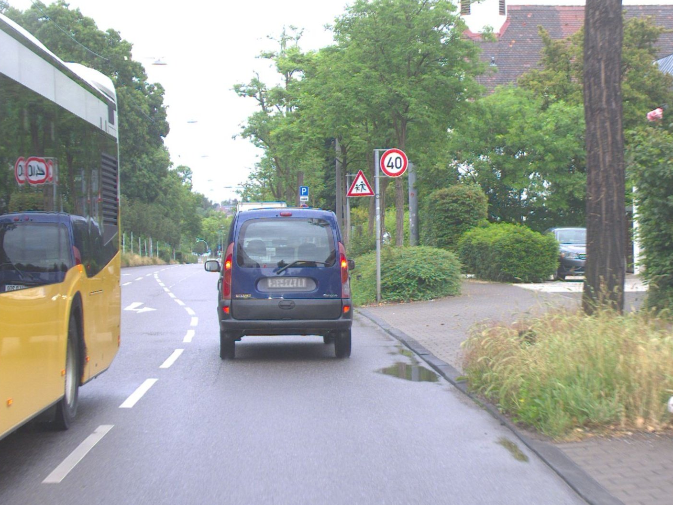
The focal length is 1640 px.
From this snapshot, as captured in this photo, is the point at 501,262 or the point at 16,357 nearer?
the point at 16,357

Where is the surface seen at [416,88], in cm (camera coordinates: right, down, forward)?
(174, -351, 3543)

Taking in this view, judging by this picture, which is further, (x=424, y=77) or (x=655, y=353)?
(x=424, y=77)

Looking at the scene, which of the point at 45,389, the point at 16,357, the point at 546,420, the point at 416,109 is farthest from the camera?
the point at 416,109

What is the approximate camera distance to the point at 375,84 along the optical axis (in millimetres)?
35995

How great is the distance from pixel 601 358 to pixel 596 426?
2.22 ft

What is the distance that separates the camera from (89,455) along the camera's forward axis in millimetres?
11217

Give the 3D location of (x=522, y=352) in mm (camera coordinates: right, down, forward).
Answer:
(1526, 816, 13475)

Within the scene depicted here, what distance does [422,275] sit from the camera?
3428 centimetres

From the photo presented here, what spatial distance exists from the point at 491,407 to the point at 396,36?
75.9ft

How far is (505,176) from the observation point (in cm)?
5741

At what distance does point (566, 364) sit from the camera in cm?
1254

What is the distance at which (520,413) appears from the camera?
516 inches

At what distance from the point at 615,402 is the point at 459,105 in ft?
82.6

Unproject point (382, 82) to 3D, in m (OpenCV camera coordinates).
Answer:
(1.01, -3.72, 36.00)

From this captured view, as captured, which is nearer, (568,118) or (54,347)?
(54,347)

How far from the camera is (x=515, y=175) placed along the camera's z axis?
5836 cm

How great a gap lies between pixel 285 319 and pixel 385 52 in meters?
18.4

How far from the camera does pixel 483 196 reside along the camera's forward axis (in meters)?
53.0

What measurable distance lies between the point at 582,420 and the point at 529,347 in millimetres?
1971

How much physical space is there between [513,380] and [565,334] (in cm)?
152

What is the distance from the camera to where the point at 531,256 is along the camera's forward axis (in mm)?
40631

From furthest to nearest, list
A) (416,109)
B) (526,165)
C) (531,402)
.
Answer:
1. (526,165)
2. (416,109)
3. (531,402)
